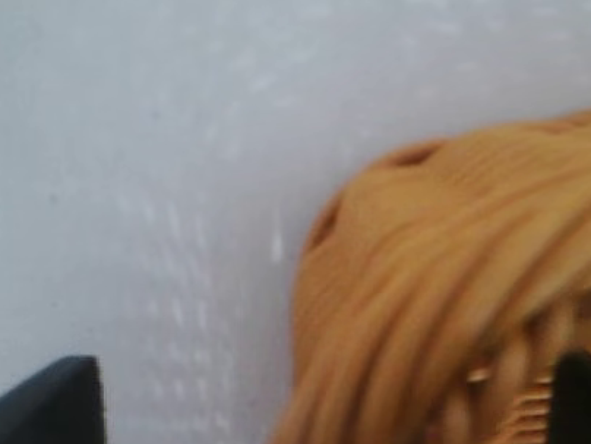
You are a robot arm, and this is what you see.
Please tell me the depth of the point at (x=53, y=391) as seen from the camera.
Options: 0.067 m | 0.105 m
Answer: 0.105 m
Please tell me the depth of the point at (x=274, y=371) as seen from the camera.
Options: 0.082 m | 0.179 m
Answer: 0.179 m
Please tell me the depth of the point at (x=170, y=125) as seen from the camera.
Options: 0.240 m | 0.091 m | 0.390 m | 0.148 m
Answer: 0.148 m
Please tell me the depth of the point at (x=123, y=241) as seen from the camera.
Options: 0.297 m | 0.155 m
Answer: 0.155 m
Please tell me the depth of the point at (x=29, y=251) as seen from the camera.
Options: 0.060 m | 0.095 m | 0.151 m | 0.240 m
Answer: 0.151 m
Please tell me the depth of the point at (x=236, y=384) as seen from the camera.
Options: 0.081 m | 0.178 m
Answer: 0.178 m
